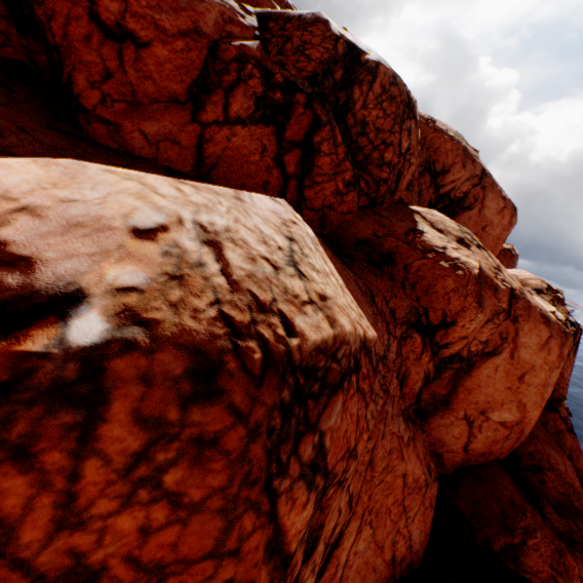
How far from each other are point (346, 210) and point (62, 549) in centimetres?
1342

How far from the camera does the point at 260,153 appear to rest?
1183 cm

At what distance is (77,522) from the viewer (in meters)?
3.37

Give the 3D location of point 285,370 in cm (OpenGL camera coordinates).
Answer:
(-8, -104, -442)

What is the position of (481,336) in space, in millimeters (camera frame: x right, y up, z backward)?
(9051, -2095, -15880)

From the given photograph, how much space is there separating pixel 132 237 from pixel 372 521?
11.6 meters

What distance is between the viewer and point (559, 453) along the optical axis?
2191 centimetres

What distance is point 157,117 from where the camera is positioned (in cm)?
1049

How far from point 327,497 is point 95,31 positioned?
45.4 feet

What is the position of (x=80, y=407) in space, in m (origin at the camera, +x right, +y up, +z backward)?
(-2.04, -1.12, -3.17)

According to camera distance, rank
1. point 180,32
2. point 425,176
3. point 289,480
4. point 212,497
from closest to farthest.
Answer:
point 212,497, point 289,480, point 180,32, point 425,176

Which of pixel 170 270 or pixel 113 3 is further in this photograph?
pixel 113 3

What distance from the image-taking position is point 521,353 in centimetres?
1834

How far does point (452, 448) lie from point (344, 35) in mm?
21284

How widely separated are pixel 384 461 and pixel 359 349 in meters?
6.17

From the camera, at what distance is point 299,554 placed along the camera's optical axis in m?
4.98

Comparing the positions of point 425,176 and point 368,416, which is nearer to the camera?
point 368,416

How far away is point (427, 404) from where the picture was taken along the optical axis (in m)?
17.6

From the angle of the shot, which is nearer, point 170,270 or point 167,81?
point 170,270

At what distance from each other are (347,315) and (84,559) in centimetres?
496

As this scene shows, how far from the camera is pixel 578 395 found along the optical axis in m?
53.5

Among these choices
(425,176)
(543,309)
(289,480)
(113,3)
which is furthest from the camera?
(425,176)

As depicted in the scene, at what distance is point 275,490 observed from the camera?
14.2 feet
